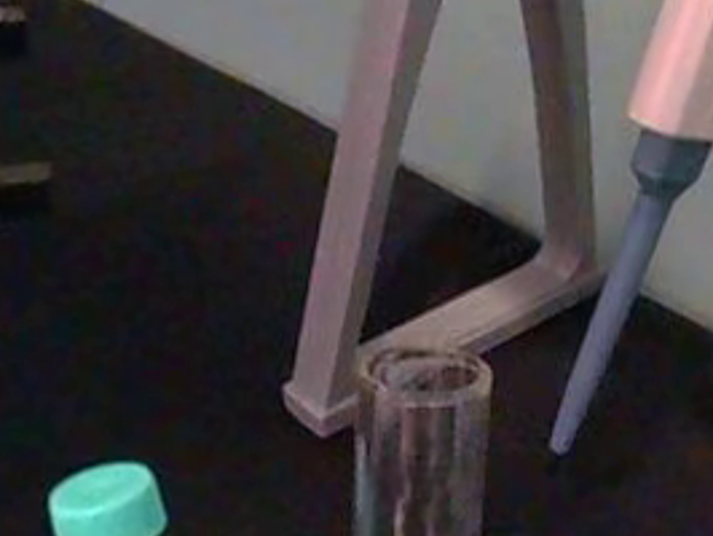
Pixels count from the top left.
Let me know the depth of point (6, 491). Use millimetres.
about 378 millimetres
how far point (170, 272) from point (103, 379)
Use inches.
about 3 inches
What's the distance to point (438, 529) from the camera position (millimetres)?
about 129 millimetres
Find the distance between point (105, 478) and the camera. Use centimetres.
about 21 centimetres
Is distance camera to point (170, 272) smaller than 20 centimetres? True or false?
false
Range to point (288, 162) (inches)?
about 23 inches
